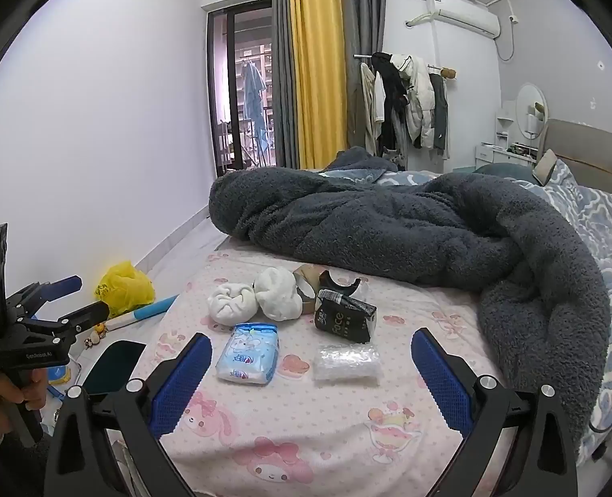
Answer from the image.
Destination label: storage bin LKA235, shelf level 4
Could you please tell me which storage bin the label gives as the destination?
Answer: The label gives storage bin LKA235 as the destination.
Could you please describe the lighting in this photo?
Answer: The room is brightly and fairly evenly lit.
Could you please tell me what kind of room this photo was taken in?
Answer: A bedroom.
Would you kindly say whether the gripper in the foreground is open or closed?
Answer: The gripper in the foreground is open, with its two blue-padded fingers spread wide apart.
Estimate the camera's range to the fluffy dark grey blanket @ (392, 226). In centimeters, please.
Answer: Approx. 38.7cm.
